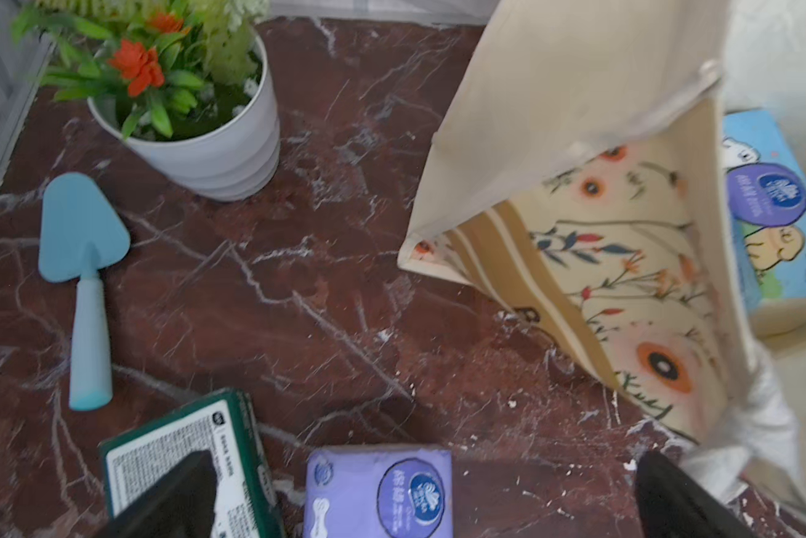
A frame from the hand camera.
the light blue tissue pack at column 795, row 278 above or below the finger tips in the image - above
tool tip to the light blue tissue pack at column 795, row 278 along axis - 15 cm
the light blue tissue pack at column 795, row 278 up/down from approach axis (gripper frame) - 4 cm down
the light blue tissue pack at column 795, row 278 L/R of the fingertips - right
